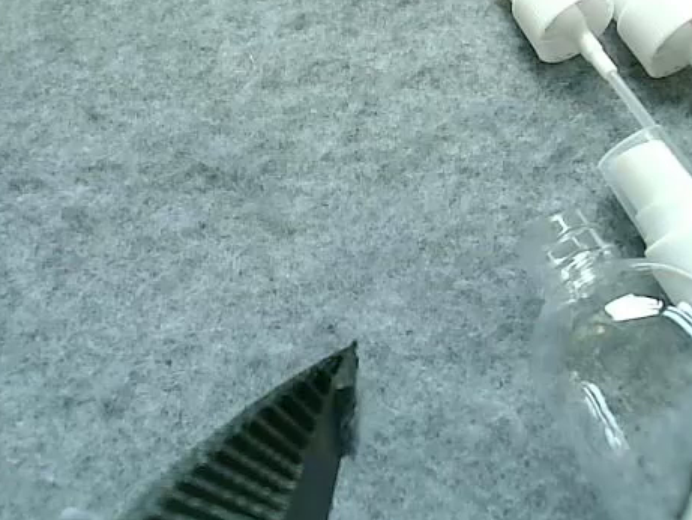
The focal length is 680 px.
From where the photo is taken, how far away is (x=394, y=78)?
0.737 ft

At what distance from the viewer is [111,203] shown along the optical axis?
0.730 ft

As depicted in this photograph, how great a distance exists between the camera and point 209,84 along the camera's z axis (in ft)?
0.77

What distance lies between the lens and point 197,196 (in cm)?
22.0
